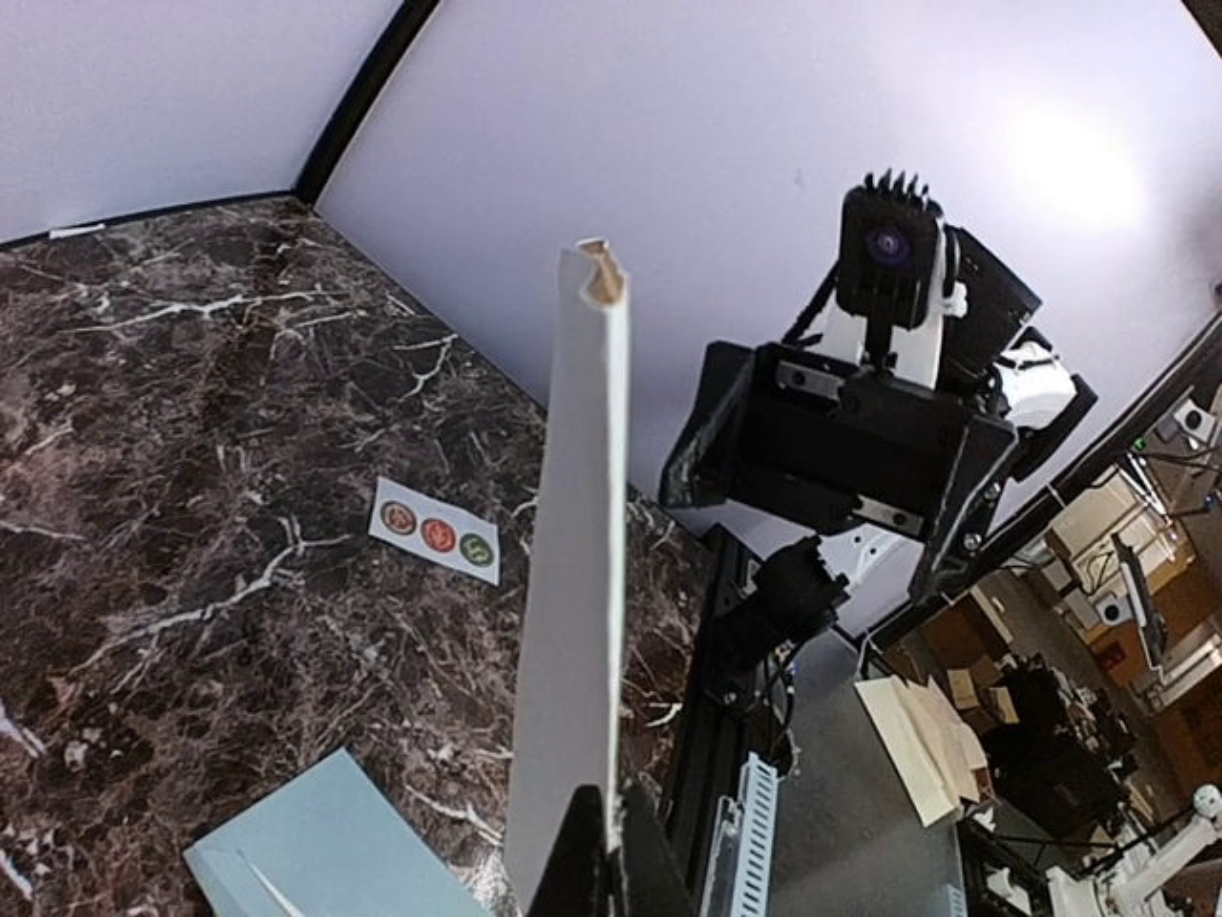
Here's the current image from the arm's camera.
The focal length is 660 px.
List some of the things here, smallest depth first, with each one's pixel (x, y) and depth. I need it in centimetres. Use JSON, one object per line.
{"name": "light blue paper", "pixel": [325, 843], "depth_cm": 29.0}
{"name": "white card", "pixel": [436, 532], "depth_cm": 51.6}
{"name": "computer monitor", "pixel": [1152, 629], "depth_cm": 53.6}
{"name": "cardboard box", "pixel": [940, 763], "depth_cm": 75.8}

